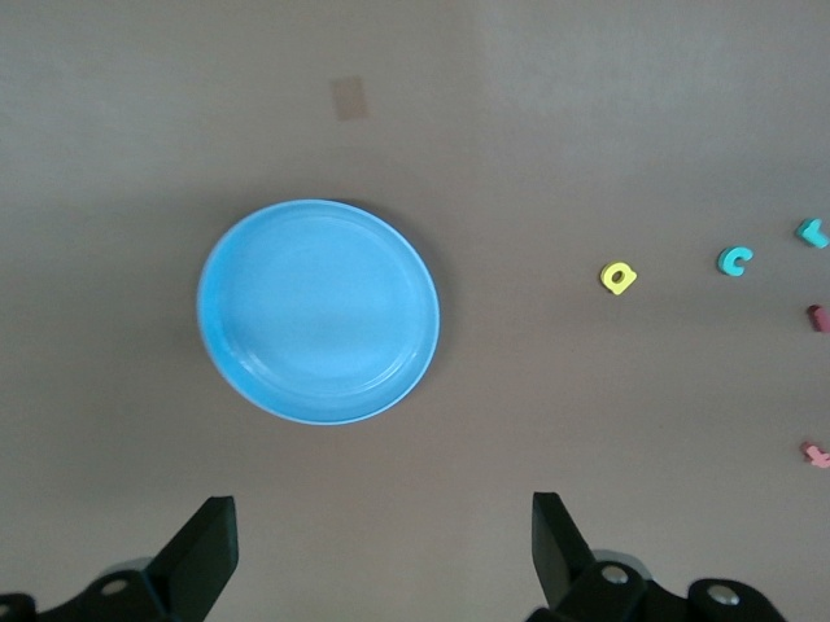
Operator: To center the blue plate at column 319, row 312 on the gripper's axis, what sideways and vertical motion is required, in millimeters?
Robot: Left 75 mm, up 42 mm.
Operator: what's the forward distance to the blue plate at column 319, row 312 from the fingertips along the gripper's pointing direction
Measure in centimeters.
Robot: 27.2 cm.
